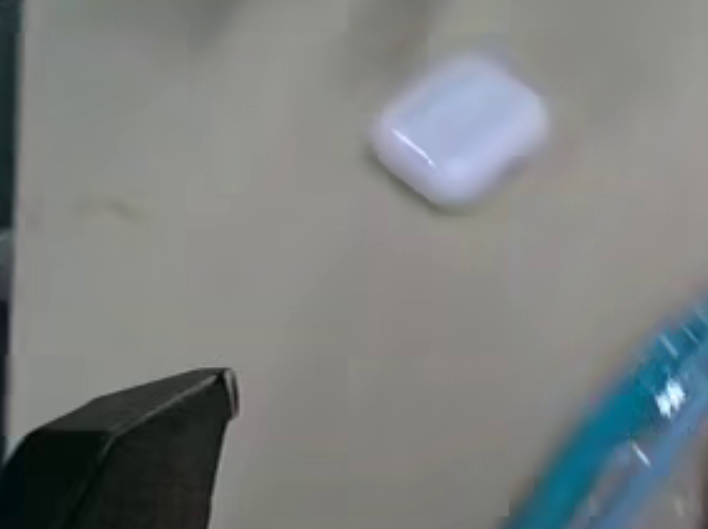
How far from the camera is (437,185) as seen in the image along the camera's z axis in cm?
30.5

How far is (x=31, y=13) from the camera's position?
0.399m

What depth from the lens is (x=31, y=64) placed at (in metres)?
0.386

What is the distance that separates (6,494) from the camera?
7.3 centimetres

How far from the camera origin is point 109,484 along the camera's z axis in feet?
0.248

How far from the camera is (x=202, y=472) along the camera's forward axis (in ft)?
0.320

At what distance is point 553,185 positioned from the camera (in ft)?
1.030
